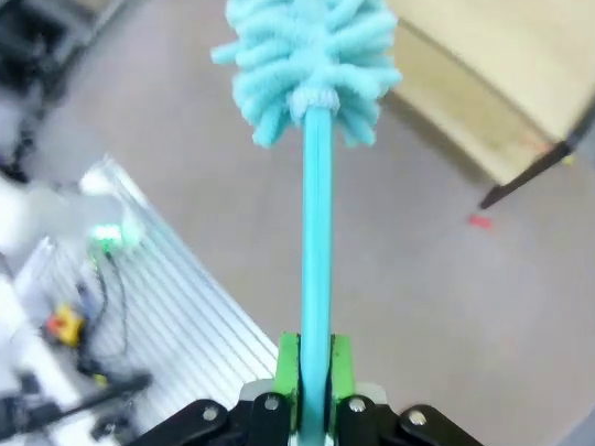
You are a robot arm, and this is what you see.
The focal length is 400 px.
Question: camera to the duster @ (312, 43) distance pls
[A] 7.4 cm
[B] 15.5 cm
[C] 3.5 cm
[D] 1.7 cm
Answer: B

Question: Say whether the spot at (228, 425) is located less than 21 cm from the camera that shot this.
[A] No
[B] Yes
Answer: B

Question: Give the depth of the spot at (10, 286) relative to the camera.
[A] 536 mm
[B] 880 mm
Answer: B

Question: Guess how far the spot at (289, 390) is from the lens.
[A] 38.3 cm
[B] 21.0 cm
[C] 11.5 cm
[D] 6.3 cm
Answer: C

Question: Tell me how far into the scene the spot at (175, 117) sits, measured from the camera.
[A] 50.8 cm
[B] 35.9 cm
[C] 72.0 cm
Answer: C

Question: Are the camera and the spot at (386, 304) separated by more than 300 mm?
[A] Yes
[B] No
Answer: A

